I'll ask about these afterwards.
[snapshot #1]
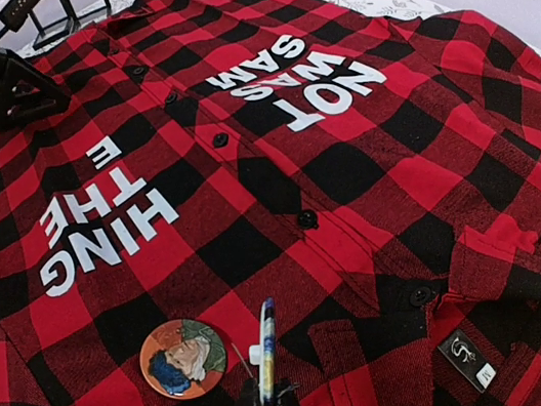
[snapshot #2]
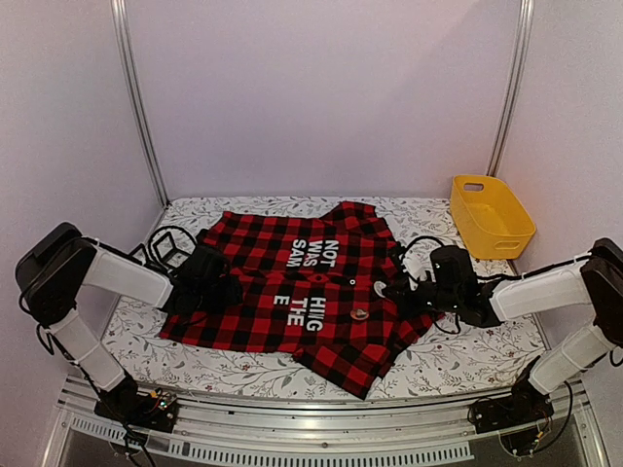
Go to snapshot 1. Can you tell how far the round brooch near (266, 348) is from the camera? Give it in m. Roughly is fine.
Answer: 0.08
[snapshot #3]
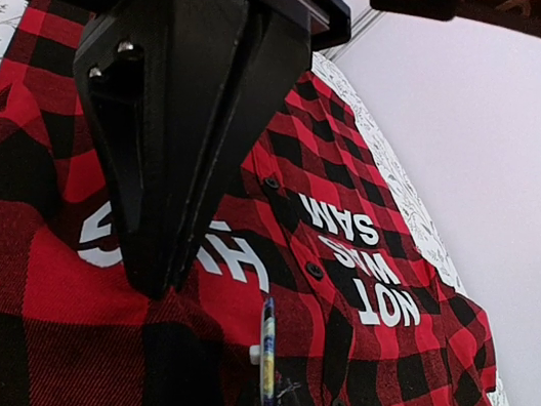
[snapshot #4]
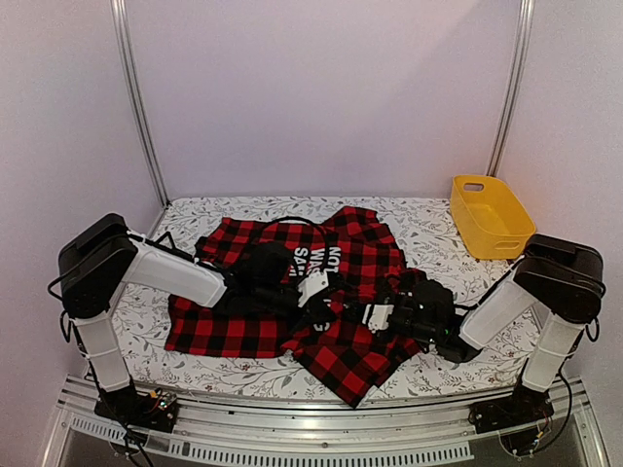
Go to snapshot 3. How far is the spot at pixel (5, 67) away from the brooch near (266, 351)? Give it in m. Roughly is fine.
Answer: 0.22
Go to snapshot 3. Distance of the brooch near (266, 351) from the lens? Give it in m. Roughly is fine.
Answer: 0.08
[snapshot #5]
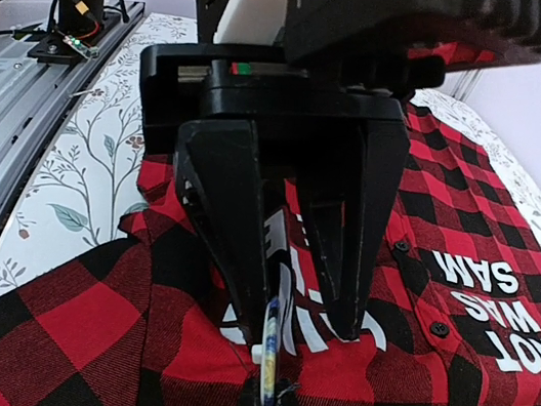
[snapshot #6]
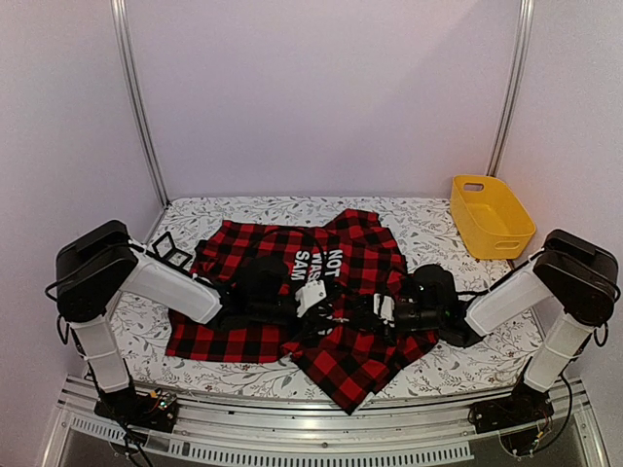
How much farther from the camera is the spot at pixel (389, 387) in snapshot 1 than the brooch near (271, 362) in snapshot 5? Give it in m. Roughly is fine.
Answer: 0.05
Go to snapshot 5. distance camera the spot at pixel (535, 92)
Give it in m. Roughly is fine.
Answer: 0.54
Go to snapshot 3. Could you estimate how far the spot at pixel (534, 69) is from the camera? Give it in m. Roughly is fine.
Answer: 0.46
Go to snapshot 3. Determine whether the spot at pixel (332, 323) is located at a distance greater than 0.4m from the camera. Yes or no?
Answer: no
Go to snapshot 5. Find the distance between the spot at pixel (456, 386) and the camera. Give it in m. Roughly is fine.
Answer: 0.15
